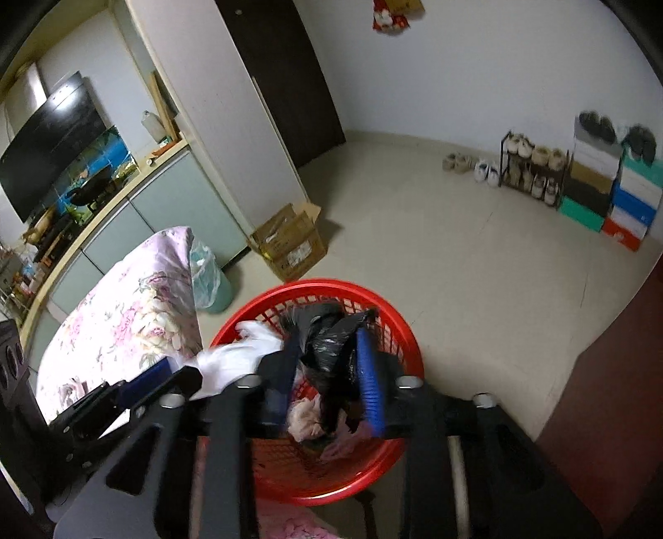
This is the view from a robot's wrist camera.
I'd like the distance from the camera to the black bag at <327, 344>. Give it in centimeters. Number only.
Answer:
11.0
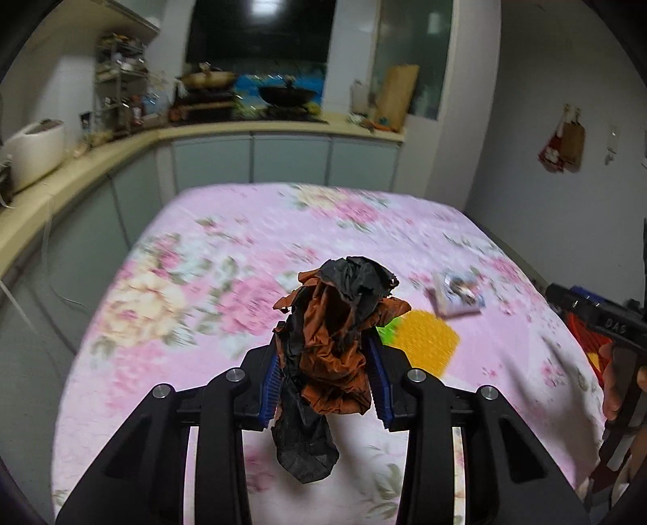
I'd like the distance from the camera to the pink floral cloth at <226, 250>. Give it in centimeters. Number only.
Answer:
30.5
